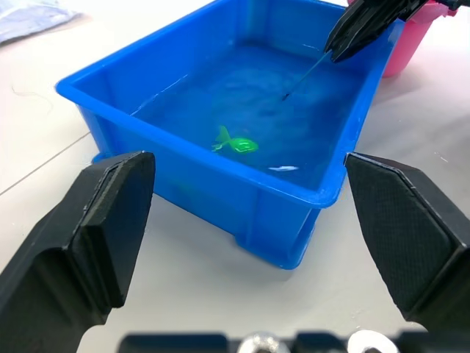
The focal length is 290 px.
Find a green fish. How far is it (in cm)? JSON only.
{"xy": [240, 145], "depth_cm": 25.8}
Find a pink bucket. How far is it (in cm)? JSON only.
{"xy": [418, 25], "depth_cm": 31.6}
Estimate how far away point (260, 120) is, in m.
0.285
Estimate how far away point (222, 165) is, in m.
0.156
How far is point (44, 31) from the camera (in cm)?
42.4
